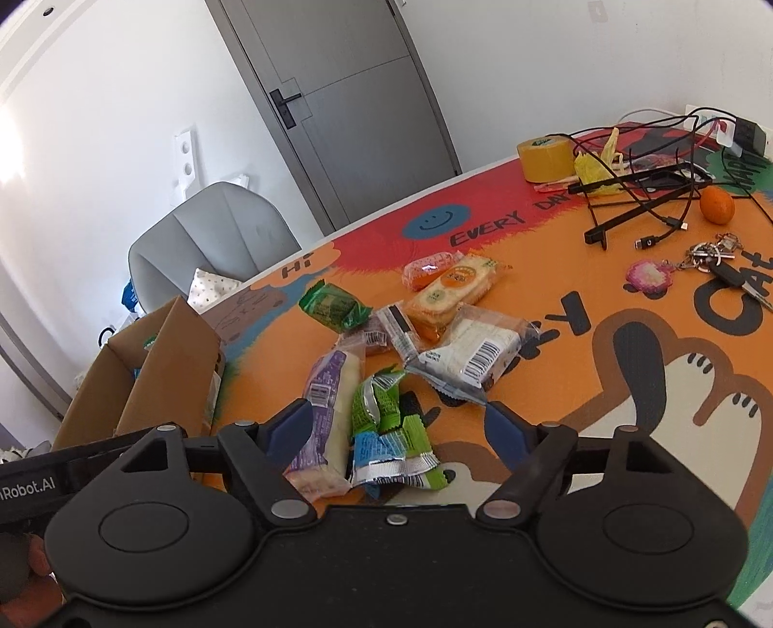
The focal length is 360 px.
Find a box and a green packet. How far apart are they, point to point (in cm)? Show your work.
Box: pixel (175, 387), depth ~ 27.4 cm
Green packet: pixel (328, 304), depth ~ 28.9 cm
Gap across the image ~ 16.0 cm
Depth gap = 28.9 - 27.4 = 1.5 cm
Total distance = sqrt(gap across the image**2 + depth gap**2) = sqrt(16.0**2 + 1.5**2) = 16.1 cm
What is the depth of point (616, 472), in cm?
6.3
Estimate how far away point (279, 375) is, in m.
0.34
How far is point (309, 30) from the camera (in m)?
1.35
